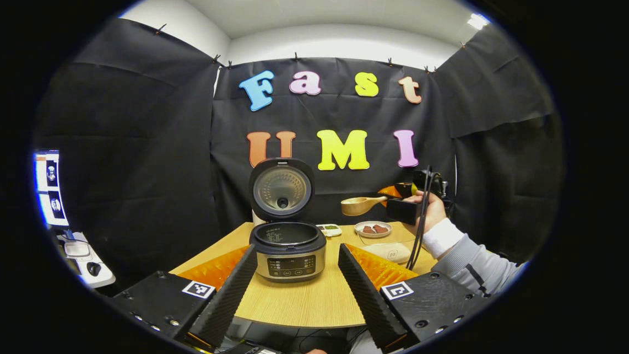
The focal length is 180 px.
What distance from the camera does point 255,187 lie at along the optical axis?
0.547 meters

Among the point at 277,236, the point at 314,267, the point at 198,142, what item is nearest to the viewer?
the point at 314,267

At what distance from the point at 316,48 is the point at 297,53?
0.185m

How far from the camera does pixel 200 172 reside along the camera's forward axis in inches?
36.78

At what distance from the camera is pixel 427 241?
0.907 ft

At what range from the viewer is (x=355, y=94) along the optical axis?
1107 millimetres

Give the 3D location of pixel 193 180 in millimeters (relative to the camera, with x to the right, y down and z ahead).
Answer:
(-733, 27, 880)

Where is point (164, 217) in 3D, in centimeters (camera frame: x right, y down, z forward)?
(-79.7, 25.8, 65.9)

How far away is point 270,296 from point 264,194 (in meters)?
0.364

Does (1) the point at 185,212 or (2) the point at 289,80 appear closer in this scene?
(1) the point at 185,212

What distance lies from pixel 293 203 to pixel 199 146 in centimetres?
80.5

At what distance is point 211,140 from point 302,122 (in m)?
0.646

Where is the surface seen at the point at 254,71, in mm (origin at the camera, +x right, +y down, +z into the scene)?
(-448, -917, 1066)

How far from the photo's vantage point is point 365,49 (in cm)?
111.6

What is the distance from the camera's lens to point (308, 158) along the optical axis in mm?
1098

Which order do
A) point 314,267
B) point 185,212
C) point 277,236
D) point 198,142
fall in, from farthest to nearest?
point 198,142 → point 185,212 → point 277,236 → point 314,267

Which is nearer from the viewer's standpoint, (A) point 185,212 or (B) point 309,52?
(A) point 185,212

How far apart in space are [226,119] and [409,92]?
140.4 cm

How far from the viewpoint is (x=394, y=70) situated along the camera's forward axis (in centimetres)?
110.8

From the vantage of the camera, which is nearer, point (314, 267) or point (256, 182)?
point (314, 267)

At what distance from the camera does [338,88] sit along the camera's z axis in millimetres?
1101

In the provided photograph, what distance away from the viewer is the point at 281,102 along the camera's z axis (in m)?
1.083

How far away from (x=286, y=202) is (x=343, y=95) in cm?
95.9
